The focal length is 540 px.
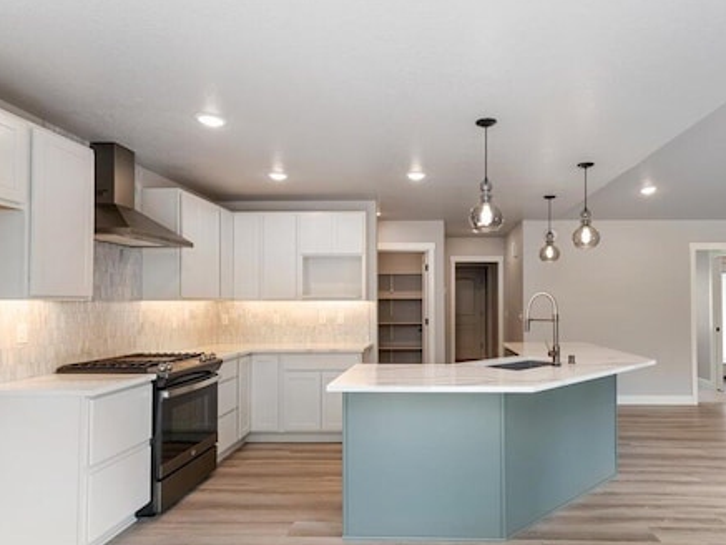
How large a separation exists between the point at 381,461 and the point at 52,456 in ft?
5.35

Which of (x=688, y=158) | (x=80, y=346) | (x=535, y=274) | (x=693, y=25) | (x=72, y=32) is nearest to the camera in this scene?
(x=693, y=25)

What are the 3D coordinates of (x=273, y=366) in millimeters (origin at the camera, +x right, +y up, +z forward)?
(-812, -875, 5094)

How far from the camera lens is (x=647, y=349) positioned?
21.4ft

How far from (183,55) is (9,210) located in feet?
4.04

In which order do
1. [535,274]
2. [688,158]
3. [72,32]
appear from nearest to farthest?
[72,32], [688,158], [535,274]

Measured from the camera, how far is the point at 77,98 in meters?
3.09

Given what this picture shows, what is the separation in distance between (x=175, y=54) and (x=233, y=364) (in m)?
2.88

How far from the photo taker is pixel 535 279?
6.67m

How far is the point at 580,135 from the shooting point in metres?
3.32

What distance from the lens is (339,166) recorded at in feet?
14.3

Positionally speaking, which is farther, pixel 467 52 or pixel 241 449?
pixel 241 449

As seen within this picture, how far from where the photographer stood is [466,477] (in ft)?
9.61

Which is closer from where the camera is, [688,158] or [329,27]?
[329,27]

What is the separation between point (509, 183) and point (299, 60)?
277 cm

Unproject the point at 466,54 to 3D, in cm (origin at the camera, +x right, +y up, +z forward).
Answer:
(45, 93, 231)

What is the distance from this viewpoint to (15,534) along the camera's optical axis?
2789 mm

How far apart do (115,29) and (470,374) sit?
2411 millimetres

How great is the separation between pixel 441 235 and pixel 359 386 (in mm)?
4369

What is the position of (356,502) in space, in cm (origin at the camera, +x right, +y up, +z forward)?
(-3, -129, 301)

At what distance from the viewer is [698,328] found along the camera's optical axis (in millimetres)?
7889

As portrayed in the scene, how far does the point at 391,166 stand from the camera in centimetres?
431

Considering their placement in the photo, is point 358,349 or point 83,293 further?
point 358,349
